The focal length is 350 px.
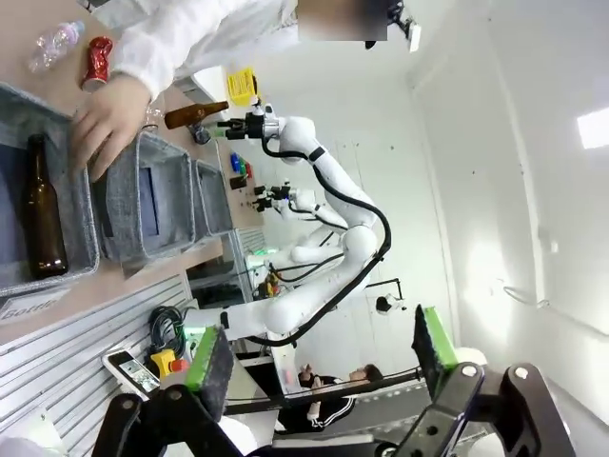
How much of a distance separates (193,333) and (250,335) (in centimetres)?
18.5

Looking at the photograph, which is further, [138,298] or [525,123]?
[525,123]

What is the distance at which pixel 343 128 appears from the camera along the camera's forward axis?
368.0 cm

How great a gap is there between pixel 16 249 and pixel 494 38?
250.4 cm

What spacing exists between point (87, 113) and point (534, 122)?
216.2 cm

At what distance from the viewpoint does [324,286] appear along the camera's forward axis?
3.408 ft

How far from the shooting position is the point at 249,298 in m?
2.206

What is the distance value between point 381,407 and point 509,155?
3046 mm

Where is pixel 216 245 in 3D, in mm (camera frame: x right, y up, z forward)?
(-321, -41, 1230)

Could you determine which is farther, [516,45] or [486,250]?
[486,250]

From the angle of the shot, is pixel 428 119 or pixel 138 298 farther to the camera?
pixel 428 119

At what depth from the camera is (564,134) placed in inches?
55.99

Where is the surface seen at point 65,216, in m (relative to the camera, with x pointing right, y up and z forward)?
(-0.345, 0.025, 0.414)

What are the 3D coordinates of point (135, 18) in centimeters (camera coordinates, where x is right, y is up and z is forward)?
(-46.6, 59.3, 74.0)

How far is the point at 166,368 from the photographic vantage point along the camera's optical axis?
80.9 cm

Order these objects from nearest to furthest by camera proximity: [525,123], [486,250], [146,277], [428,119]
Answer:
[146,277], [525,123], [486,250], [428,119]

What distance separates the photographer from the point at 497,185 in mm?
2313

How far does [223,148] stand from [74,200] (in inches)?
82.50

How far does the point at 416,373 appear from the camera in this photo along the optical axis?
650 millimetres

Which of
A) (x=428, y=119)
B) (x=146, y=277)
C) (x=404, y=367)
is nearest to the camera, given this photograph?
(x=146, y=277)

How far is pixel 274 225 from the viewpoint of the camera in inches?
151.76

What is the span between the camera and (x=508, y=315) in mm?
2435

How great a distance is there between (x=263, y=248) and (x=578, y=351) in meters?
2.638
